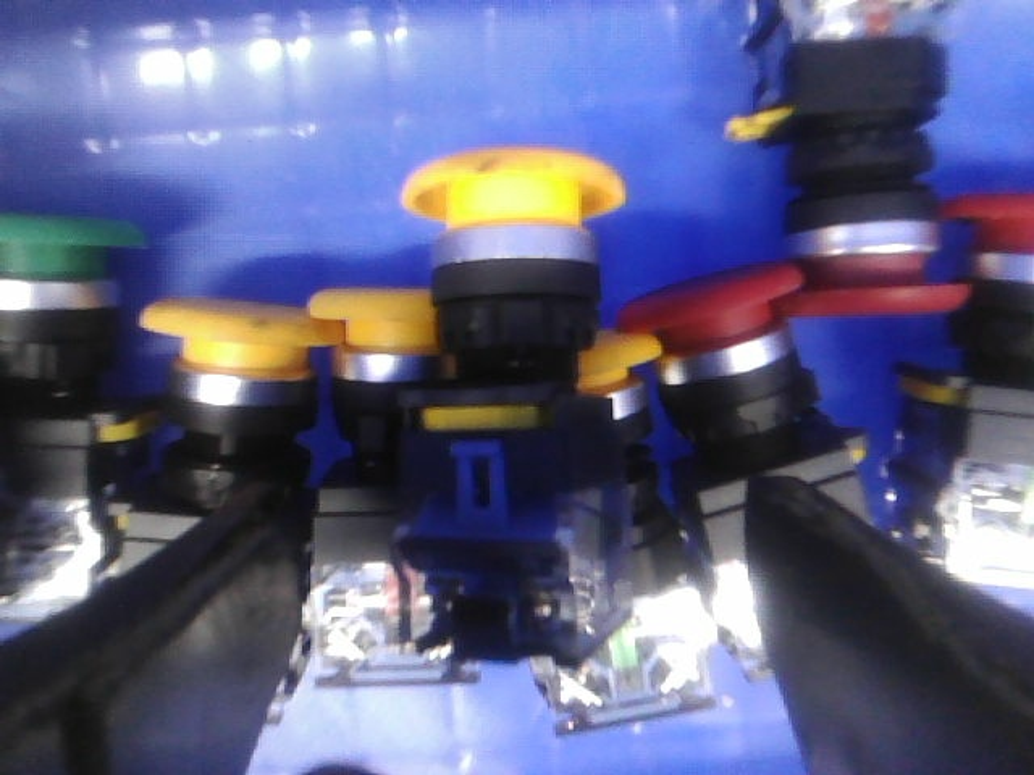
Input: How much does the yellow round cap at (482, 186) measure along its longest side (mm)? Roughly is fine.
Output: 38 mm.
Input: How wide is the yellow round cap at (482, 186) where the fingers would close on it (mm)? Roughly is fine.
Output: 12 mm.
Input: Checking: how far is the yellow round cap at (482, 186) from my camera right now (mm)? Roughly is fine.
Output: 134 mm.
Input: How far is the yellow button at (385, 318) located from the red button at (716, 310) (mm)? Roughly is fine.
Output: 63 mm.
